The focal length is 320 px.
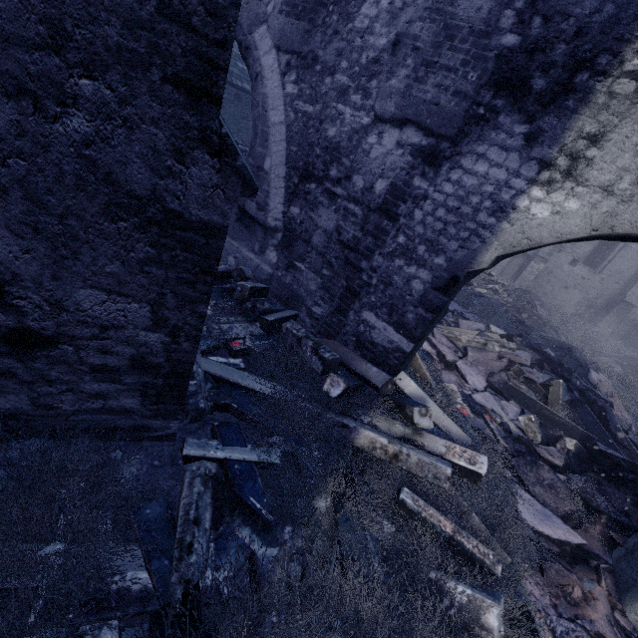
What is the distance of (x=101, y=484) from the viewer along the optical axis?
2000 mm

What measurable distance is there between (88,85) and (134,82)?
168 mm

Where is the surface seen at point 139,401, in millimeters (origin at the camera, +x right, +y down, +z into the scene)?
(-1287, 588, 2281)

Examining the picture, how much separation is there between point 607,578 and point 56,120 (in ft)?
17.9

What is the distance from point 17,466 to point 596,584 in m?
4.92

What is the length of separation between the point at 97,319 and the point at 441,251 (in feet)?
9.72

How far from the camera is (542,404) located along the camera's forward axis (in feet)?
17.4

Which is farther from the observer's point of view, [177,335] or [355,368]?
[355,368]

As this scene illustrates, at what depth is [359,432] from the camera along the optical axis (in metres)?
3.09

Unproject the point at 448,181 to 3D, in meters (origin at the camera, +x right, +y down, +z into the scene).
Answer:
(1.25, -1.33, 3.10)

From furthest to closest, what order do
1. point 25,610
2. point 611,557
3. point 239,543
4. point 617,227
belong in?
point 611,557, point 617,227, point 239,543, point 25,610

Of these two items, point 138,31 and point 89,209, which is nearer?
point 138,31

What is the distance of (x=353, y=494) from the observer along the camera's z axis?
2490 millimetres

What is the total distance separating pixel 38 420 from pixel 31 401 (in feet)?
0.63

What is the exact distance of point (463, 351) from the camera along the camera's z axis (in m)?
6.61

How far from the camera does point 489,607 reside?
6.63 ft

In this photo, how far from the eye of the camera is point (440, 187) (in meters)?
3.15

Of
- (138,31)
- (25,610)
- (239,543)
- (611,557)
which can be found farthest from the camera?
(611,557)

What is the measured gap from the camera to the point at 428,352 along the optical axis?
5.93 m

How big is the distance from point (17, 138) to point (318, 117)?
3.13 m

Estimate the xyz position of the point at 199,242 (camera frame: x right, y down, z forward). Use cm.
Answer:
(-65, -42, 175)

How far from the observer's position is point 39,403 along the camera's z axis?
2.06m
